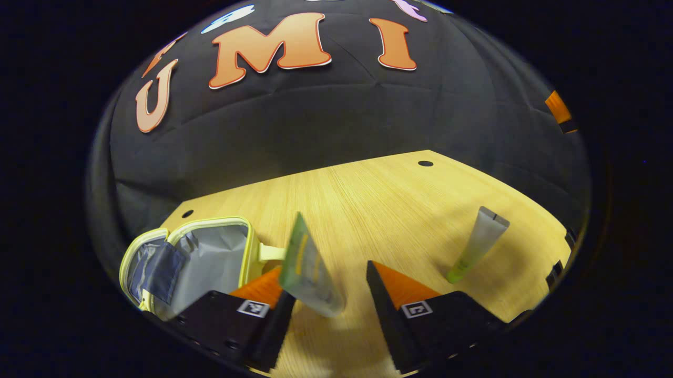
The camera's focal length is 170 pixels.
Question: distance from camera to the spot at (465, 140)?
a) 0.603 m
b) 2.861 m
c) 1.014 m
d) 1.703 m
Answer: a) 0.603 m

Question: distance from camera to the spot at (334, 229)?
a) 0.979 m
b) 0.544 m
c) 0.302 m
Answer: c) 0.302 m

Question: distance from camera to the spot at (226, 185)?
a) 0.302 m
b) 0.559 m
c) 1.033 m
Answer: b) 0.559 m

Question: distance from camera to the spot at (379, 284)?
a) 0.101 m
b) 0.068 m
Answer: a) 0.101 m

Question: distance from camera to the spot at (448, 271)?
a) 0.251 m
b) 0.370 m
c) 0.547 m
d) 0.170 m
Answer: d) 0.170 m

